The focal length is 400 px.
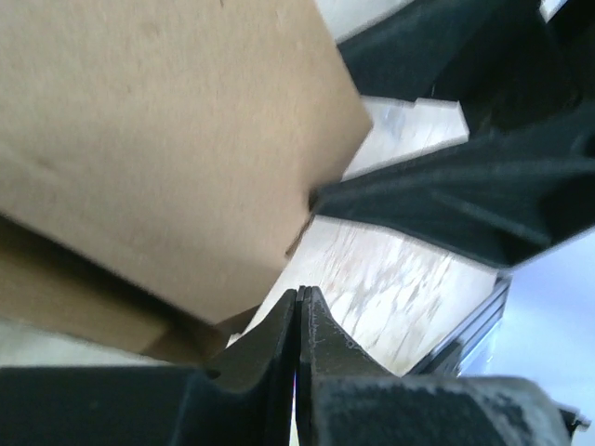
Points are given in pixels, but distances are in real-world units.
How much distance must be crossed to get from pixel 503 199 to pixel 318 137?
0.208 feet

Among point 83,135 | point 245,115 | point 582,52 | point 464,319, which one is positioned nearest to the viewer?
point 83,135

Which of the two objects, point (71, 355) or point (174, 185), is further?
point (71, 355)

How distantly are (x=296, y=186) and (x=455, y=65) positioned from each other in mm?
87

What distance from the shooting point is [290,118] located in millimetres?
118

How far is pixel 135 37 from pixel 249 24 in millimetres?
30

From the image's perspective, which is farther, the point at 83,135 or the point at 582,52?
the point at 582,52

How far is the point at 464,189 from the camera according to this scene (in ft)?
0.397

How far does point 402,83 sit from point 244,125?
0.085 metres

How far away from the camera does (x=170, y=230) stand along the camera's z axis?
0.328ft

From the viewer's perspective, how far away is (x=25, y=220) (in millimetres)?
77

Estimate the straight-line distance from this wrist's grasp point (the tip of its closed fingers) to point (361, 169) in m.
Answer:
0.119

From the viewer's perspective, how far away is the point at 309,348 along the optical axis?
91 mm

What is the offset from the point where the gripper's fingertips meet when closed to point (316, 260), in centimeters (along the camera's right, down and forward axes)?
(0.9, -0.3, 8.8)

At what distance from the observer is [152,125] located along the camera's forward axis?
89mm

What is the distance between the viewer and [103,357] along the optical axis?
0.154 meters

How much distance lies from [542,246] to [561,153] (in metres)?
0.045

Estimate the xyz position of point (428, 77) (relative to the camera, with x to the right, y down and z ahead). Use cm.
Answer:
(5.4, -6.0, 16.1)

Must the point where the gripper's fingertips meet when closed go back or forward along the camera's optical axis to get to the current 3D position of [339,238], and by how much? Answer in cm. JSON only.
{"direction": "forward", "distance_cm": 10.0}

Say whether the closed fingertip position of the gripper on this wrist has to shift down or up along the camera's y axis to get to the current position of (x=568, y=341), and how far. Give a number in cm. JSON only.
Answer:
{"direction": "down", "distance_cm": 15.3}

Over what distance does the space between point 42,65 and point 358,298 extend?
0.802 feet

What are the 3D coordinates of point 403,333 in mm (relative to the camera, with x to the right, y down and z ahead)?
(98, 102, 366)

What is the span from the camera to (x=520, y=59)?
0.149 metres

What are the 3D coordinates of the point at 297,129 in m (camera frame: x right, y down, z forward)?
(0.000, -0.028, 0.122)

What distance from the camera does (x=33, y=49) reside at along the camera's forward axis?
71mm

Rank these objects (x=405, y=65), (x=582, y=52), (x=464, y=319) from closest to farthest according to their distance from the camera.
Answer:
(x=582, y=52), (x=405, y=65), (x=464, y=319)

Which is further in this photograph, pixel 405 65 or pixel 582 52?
pixel 405 65
